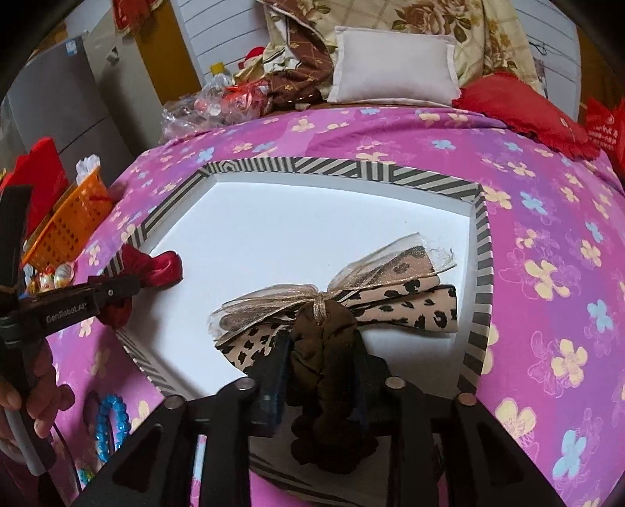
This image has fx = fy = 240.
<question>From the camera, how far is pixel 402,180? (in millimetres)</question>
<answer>187</answer>
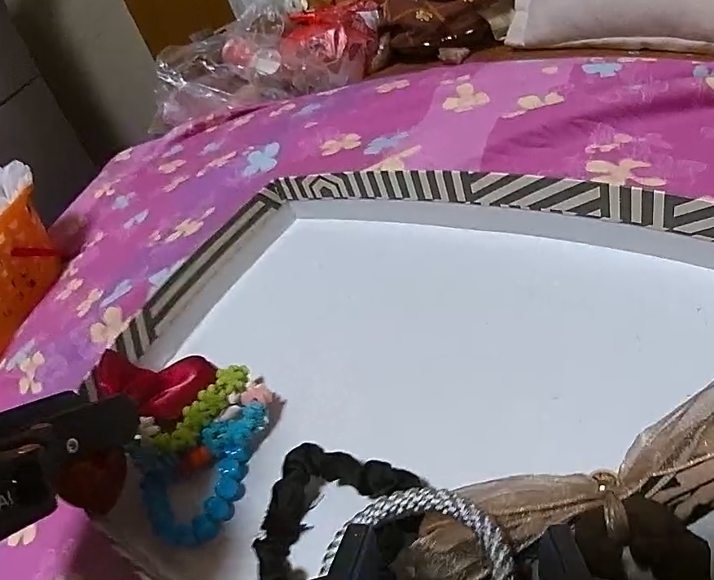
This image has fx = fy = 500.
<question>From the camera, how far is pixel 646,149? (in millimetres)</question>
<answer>288</answer>
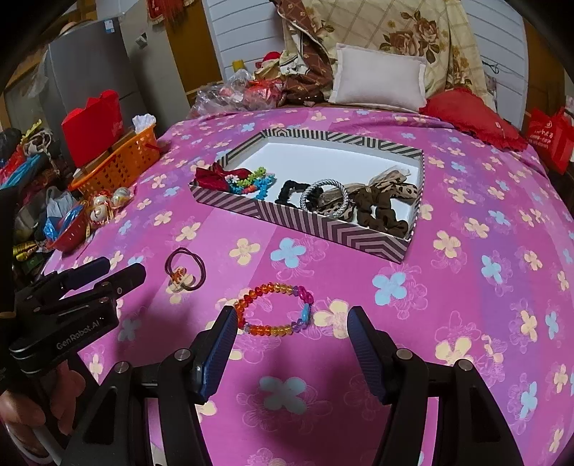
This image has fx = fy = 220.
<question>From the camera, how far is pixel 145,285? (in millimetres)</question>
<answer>251</answer>
